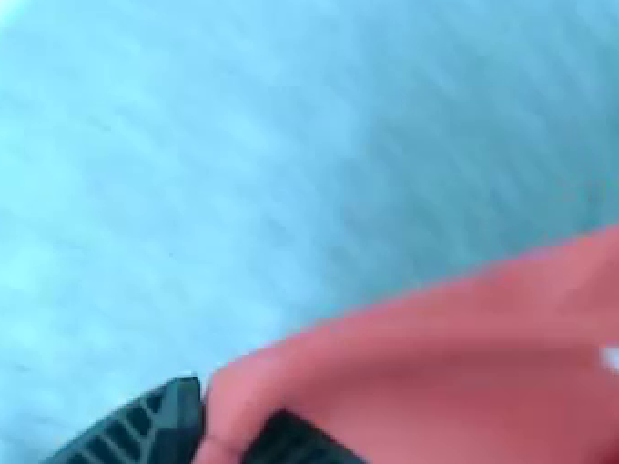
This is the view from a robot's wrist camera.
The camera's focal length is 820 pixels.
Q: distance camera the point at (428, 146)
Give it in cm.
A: Close to 33.4 cm.
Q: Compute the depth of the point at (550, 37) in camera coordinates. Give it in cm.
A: 33.0 cm.
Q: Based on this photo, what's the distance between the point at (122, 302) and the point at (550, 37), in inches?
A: Estimated: 8.1 in.
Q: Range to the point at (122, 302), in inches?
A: 13.8 in or so.
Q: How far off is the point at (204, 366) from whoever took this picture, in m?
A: Looks like 0.337 m.
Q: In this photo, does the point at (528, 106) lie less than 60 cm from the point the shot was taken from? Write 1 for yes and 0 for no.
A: 1
